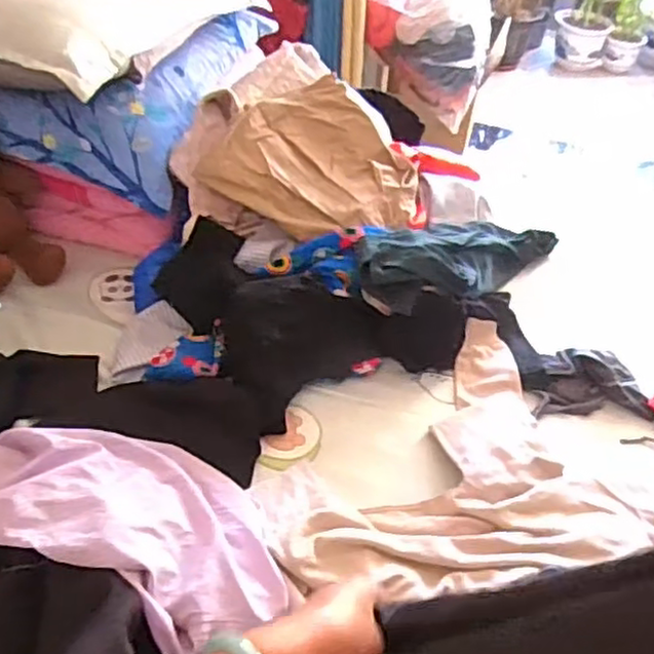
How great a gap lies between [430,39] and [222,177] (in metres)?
1.512

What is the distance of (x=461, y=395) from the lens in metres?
1.240

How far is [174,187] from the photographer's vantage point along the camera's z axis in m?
1.449

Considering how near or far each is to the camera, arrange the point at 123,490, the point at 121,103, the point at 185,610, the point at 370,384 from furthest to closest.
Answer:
the point at 121,103, the point at 370,384, the point at 123,490, the point at 185,610

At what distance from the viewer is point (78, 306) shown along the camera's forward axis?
4.547 feet

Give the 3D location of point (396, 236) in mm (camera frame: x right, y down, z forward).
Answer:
(132, -167, 1348)

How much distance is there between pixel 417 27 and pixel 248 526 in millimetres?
2126

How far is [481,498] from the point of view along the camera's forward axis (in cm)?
103.8

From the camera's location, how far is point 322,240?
1362 mm

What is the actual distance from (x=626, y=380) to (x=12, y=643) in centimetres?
106.2

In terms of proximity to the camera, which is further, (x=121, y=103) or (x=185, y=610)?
(x=121, y=103)

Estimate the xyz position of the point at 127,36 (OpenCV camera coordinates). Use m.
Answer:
(-0.374, -0.545, 1.421)

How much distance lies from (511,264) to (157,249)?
2.434ft

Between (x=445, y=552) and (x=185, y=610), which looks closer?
(x=185, y=610)

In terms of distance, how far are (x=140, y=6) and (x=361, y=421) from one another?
91.8 centimetres

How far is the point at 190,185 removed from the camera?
140.6 centimetres

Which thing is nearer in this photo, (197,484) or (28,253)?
(197,484)

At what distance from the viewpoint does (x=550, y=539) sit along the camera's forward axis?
98.1 centimetres

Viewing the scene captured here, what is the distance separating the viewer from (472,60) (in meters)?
2.699

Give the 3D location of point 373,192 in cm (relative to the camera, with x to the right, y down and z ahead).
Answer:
(9.3, -26.5, 144.0)

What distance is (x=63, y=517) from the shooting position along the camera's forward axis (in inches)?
33.61

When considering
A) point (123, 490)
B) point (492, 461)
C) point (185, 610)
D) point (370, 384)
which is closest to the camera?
point (185, 610)

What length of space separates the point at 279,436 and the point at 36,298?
23.79 inches
